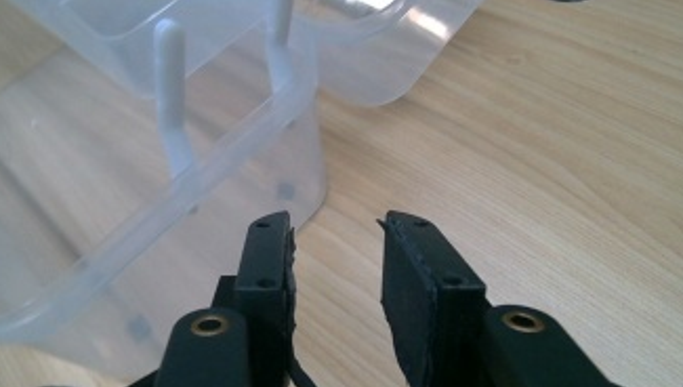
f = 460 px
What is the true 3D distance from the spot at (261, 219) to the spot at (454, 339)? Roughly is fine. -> I'd say 55 millimeters.
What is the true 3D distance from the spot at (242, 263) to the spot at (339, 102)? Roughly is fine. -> I'd say 262 millimeters.
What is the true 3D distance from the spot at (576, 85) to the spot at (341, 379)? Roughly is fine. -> I'd say 245 millimeters.
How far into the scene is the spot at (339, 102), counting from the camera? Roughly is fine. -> The spot at (339, 102) sits about 333 millimeters away.
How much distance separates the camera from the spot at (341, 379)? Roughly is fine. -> Roughly 224 millimeters from the viewpoint.
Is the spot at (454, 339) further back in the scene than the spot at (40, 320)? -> No.
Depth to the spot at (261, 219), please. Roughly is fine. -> 109 millimeters from the camera.
